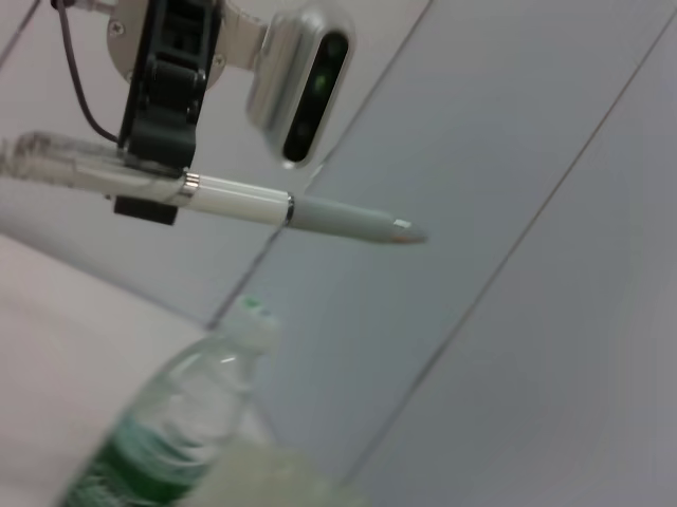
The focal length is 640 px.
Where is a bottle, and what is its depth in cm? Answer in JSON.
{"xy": [182, 419], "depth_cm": 34.5}
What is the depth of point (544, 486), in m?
0.482
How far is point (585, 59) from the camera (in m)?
0.667
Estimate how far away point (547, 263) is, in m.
0.577
